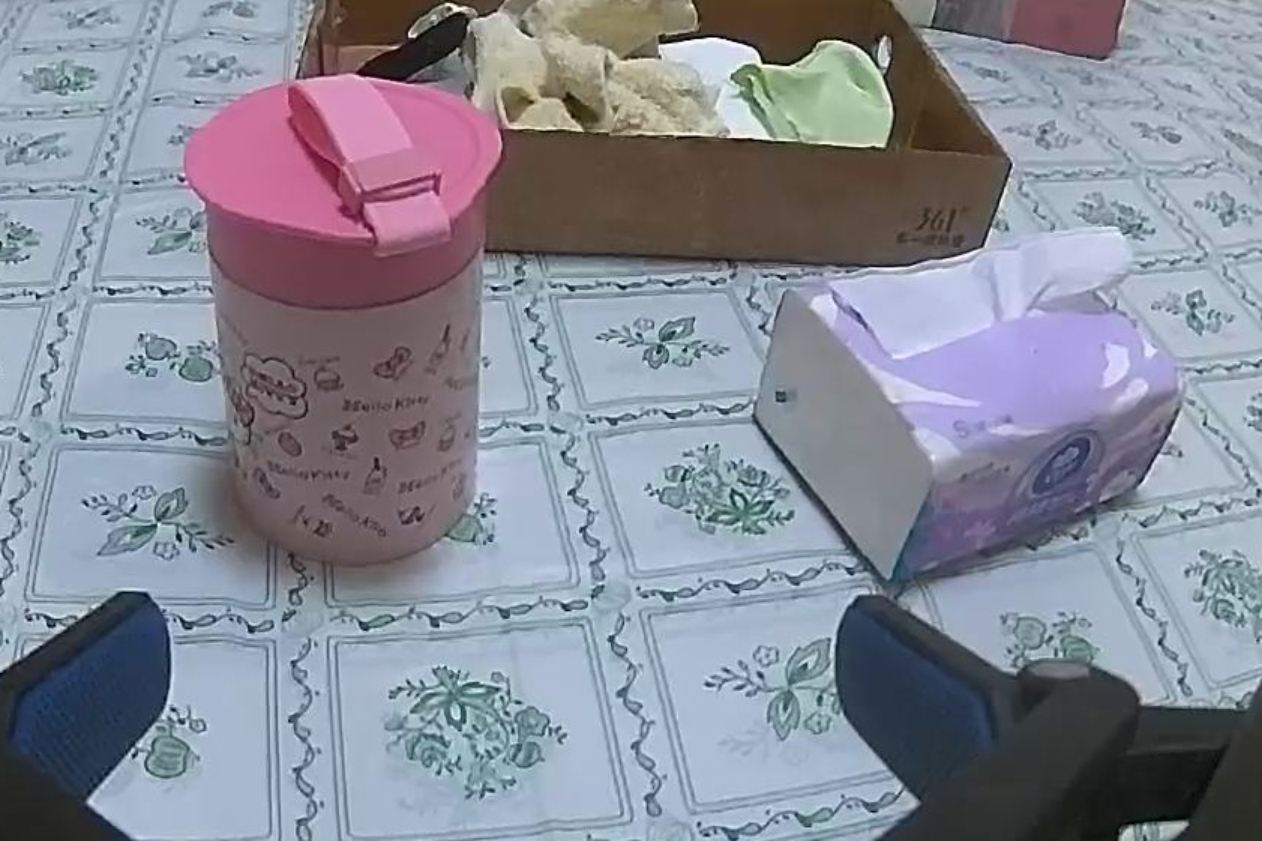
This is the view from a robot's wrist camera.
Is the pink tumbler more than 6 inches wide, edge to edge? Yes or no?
no
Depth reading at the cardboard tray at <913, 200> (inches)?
approximately 19.6 inches
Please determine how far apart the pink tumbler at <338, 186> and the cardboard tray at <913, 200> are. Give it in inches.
approximately 12.1 inches
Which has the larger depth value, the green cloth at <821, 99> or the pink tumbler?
the green cloth
